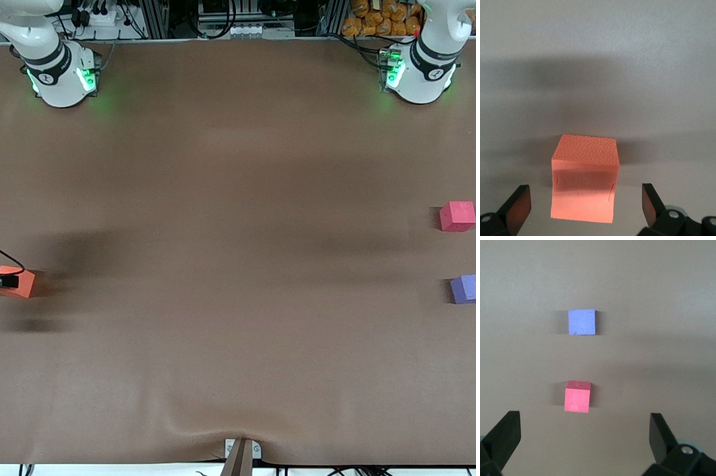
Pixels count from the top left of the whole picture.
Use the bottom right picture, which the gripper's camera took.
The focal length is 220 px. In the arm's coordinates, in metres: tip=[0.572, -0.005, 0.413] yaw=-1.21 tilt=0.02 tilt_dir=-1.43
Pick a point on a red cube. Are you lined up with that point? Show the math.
Red cube: pixel (577, 397)
Where the gripper would land: (592, 351)
Gap right in the image ~ -0.038 m
Gap up in the image ~ -0.106 m
Image right, in the arm's axes = (cos(yaw), sin(yaw)) = (cos(-1.21), sin(-1.21)) = (0.353, -0.936)
Image up, in the arm's axes = (-sin(yaw), cos(yaw)) = (0.936, 0.353)
Move = gap right * image right + gap up * image up = -0.038 * (0.353, -0.936) + (-0.106) * (0.936, 0.353) = (-0.113, -0.002) m
Goal = tip + move = (0.572, -0.005) + (-0.113, -0.002) = (0.459, -0.007) m
Length of the move = sqrt((-0.113)**2 + (-0.002)**2) = 0.113 m
Lined up (within 0.02 m)? 0.113 >= 0.02, so no
